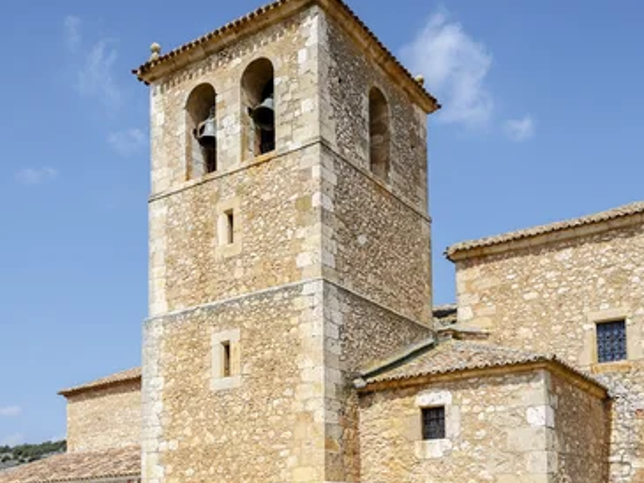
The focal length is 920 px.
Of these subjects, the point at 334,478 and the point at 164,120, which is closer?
the point at 334,478

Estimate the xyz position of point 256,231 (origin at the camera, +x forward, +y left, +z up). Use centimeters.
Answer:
(1693, 120, 17)

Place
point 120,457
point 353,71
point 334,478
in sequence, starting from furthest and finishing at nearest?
point 120,457 > point 353,71 > point 334,478

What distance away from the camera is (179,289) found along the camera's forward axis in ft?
58.6

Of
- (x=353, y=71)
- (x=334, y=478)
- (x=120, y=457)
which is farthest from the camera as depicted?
(x=120, y=457)

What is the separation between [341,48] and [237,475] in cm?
811

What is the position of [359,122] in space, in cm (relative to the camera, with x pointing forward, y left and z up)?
(1788, -72, 230)

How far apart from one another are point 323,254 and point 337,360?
6.05 feet

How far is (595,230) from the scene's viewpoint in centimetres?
1716

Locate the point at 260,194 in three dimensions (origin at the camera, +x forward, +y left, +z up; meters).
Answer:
(17.06, 1.14, 0.86)

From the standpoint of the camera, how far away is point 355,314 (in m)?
16.5

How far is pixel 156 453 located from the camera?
17256 mm

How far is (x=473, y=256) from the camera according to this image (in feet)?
61.0

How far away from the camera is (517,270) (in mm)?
18035

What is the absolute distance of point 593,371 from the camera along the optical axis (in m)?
16.7

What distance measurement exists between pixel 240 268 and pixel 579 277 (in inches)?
252

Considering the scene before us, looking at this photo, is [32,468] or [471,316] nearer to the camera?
[471,316]

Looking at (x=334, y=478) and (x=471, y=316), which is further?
(x=471, y=316)

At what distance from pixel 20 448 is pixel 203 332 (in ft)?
196

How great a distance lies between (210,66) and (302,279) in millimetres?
5200

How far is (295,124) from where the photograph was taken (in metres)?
16.8

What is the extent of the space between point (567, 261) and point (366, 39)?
585cm

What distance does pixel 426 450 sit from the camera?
1519cm
